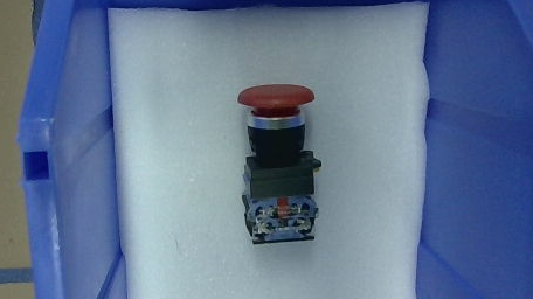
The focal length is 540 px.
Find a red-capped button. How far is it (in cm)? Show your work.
Pixel: (272, 101)
Edge pixels: (239, 101), (311, 101)
Apparent size = 311 - 239 = 72 px
True size ≈ 3.7 cm
Depth = focal length · true size / apparent size = 540 · 3.7 / 72 = 27.8 cm
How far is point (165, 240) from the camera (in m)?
0.296
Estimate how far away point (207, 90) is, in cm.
28.4
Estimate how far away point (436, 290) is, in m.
0.284
